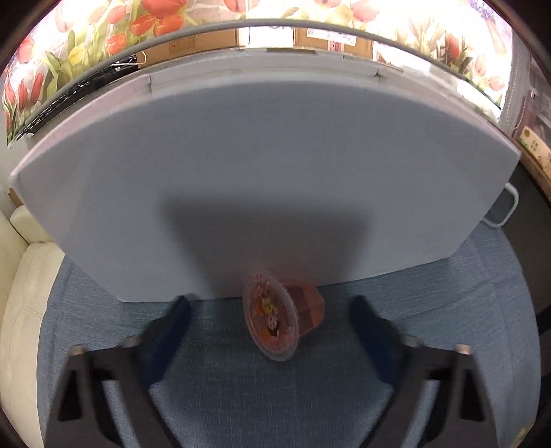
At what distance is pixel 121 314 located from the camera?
119 mm

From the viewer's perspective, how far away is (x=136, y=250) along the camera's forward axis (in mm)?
78

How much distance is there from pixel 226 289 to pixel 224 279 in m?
0.015

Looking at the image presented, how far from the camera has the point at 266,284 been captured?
10.0 centimetres

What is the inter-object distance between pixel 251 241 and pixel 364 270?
79 millimetres

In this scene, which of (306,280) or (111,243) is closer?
(111,243)

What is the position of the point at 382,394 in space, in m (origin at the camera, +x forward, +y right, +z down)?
(0.089, 0.067, 0.095)

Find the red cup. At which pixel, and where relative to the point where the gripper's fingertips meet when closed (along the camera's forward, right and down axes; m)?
(282, 318), offset (-0.037, 0.005, 0.003)

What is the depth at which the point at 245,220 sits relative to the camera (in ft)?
0.238

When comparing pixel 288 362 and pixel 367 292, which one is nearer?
pixel 288 362

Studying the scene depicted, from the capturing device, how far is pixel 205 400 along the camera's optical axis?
0.297 ft

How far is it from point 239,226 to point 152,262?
0.048 metres

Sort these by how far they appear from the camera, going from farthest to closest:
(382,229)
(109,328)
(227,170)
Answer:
(109,328) > (382,229) > (227,170)

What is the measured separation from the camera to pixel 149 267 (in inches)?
3.52

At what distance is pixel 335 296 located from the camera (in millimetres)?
131

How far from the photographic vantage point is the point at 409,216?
8.4 cm

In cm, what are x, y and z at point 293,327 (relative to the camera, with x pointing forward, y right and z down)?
(8.8, 1.0, 4.0)

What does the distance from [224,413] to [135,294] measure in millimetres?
91
